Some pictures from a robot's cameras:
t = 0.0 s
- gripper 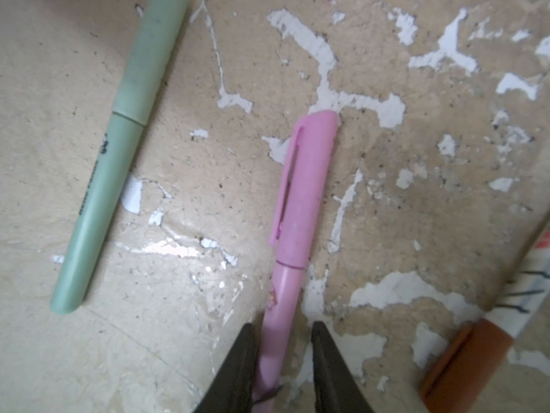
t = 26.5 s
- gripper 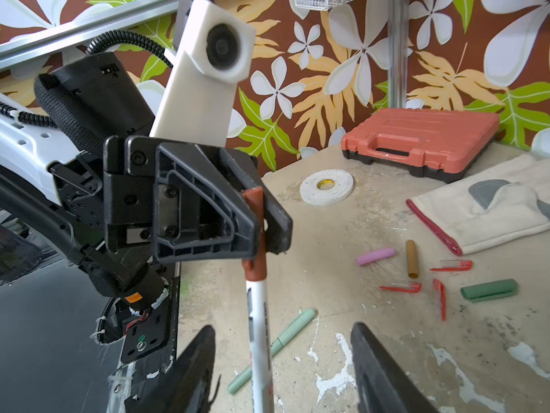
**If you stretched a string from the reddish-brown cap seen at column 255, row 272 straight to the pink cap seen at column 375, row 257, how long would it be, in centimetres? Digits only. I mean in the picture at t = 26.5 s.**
29.6

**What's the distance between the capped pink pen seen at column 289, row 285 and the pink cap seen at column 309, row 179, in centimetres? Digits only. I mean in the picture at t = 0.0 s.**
3.9

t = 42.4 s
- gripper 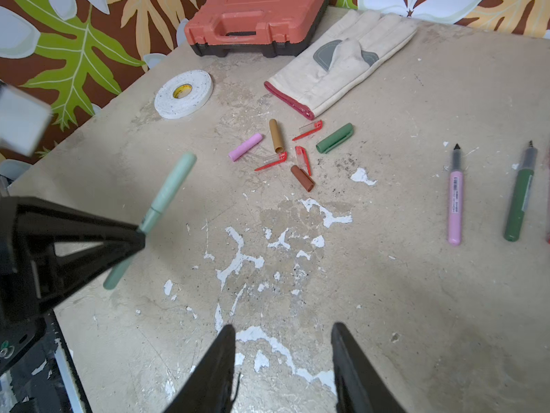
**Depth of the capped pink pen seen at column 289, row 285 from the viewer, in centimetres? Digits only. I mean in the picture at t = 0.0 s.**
8.8

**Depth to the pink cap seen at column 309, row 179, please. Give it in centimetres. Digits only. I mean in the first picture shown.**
8.9

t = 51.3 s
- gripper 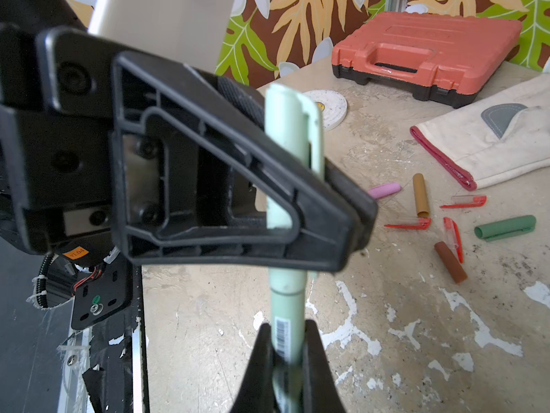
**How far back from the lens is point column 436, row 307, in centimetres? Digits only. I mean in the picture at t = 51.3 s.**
22.4

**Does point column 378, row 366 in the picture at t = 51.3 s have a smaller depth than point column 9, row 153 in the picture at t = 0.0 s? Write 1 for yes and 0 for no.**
0

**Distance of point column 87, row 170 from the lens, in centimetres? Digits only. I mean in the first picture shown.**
10.6

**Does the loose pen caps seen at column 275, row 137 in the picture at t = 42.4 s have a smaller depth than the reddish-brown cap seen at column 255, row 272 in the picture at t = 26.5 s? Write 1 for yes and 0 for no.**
0

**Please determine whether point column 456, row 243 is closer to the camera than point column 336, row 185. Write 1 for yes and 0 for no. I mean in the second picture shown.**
1

